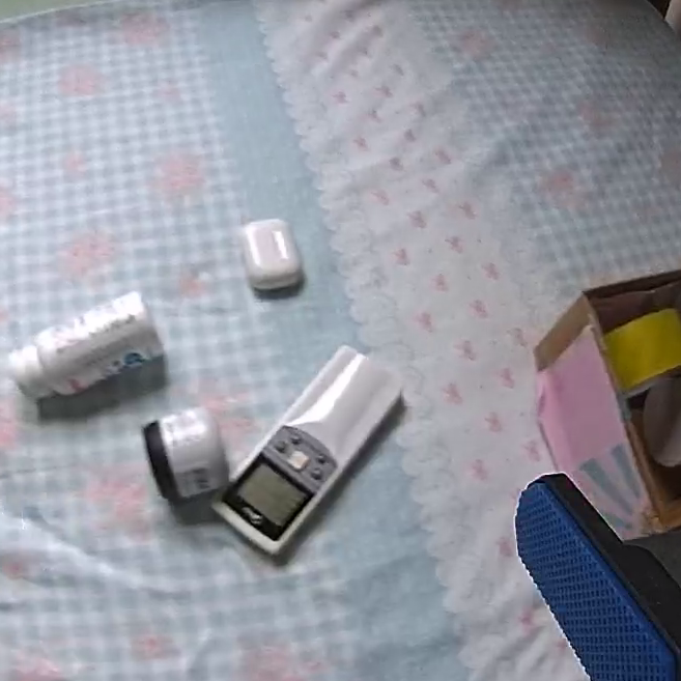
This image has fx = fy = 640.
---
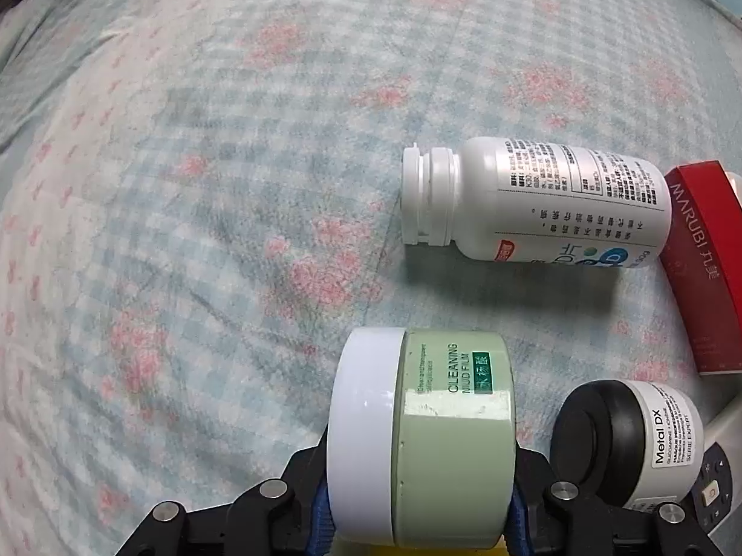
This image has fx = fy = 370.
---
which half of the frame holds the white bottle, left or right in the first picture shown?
left
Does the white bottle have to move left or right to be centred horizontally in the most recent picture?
left
